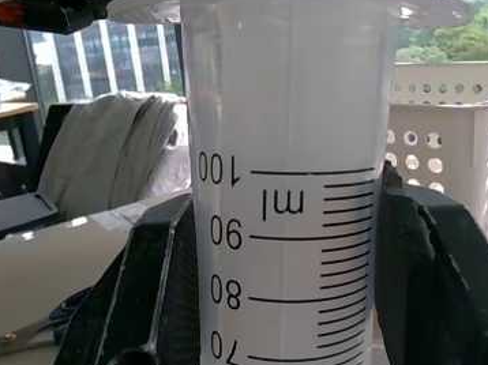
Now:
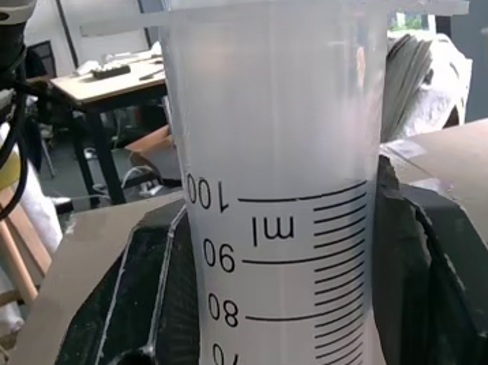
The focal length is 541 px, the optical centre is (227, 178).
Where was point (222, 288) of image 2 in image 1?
moved
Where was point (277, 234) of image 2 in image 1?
moved
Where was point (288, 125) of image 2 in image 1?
moved
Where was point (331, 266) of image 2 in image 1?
moved
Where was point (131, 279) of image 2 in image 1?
on the gripper
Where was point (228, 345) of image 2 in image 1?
moved
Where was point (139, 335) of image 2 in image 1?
on the gripper
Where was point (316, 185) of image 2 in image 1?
moved
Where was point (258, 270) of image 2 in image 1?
moved
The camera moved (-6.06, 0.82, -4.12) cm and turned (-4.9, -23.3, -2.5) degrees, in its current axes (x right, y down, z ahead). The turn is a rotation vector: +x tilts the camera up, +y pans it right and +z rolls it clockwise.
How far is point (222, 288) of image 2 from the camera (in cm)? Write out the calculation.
Same point in image 1: it moved, so can't triangulate
Estimated depth ≈ 8.4 cm
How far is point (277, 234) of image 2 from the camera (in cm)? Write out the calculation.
Same point in image 1: it moved, so can't triangulate
Estimated depth ≈ 7.9 cm
